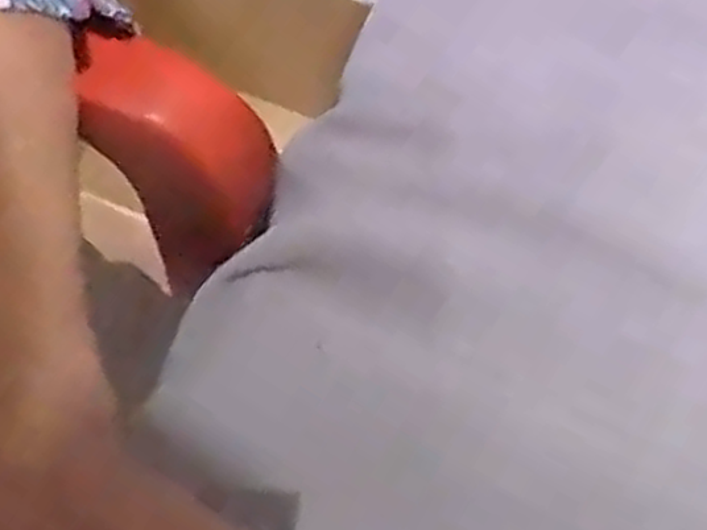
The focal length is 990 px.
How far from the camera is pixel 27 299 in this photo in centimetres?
23.5

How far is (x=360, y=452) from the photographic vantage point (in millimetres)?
271

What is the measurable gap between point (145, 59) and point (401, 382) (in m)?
0.15

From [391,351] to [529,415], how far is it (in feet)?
0.13

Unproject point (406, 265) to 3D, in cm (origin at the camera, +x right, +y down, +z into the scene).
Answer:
(1.5, -0.1, 27.7)

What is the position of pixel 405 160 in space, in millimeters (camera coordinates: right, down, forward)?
(15, -31, 292)

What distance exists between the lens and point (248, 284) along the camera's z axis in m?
0.28

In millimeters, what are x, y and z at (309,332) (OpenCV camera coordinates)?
(-12, 18, 277)

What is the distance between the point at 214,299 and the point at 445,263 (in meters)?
0.07

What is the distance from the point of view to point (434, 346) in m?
0.27

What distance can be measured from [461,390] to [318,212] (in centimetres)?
6.2

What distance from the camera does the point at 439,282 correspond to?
275 mm

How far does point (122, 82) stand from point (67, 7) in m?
0.05

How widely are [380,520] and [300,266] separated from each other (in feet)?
0.23

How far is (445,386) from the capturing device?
27.1 centimetres

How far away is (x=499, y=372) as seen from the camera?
10.56 inches

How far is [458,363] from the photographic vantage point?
0.27 metres

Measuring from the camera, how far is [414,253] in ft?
0.91
